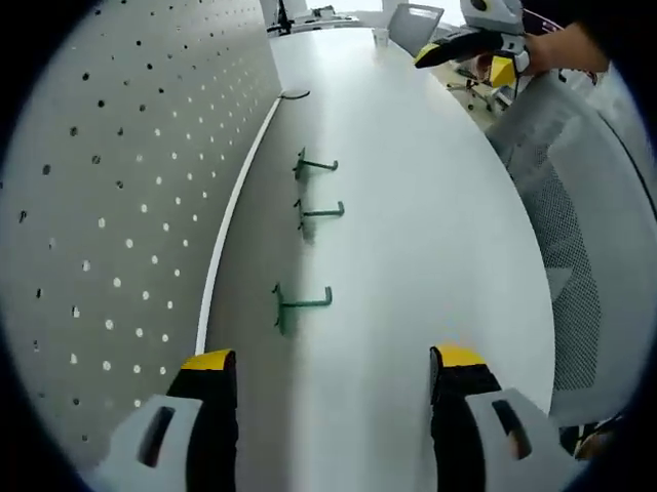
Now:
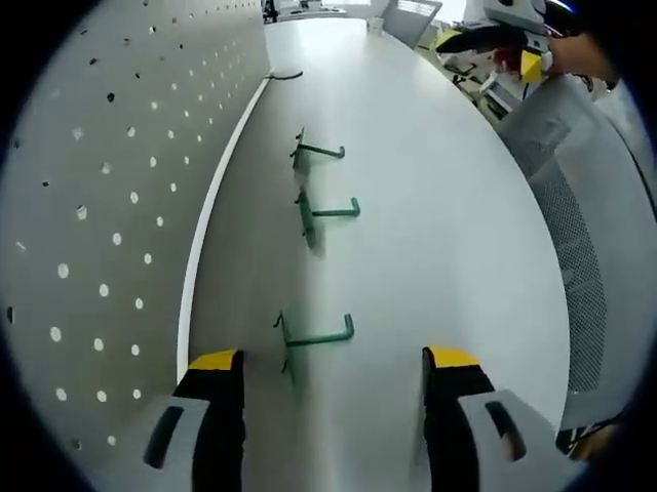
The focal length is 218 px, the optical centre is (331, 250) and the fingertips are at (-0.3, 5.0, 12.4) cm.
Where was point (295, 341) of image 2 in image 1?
[287, 304]
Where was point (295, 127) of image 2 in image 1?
[298, 146]
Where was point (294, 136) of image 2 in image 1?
[296, 154]
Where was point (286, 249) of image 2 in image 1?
[285, 239]
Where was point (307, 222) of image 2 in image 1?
[301, 220]
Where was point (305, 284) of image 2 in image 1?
[298, 264]
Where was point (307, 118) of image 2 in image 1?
[310, 137]
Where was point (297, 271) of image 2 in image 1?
[293, 254]
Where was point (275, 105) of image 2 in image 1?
[284, 125]
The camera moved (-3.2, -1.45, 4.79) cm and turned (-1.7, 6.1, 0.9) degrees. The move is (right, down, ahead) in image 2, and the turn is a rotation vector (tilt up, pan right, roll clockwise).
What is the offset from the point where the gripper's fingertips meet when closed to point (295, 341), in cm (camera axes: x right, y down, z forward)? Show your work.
Match in image 1: (287, 304)
Lens distortion: small
With the camera's turn undone = (287, 304) rotated by (1.7, -6.1, -0.9) degrees = (263, 299)
Disparity in y = 299 - 341 = -42 px
Pixels from centre = 299 - 250 = 49 px
Depth = (focal length * move down - pixels from centre * move ahead) / disparity = (218 * (-1.45) - 49 * 4.79) / (-42) = (-316.1 - 234.71) / (-42) = -550.81 / (-42) = 13.1 cm
Right of the camera: about -2.3 cm
Down from the camera: about 5.9 cm
From the fingertips = (right, down, depth) - fingertips = (-2.3, 5.9, 13.1) - (-0.3, 5.0, 12.4) = (-2.0, 0.9, 0.7) cm
Would closing now pinch that exact spot? maybe
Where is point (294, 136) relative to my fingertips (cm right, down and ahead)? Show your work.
Match in image 1: (296, 154)
Lens distortion: too large to triangulate
Depth: about 19.6 cm
Right of the camera: about -3.8 cm
Down from the camera: about -11.5 cm
From the fingertips = (right, down, depth) - fingertips = (-3.8, -11.5, 19.6) - (-0.3, 5.0, 12.4) = (-3.5, -16.5, 7.2) cm
Would closing now pinch that exact spot? no
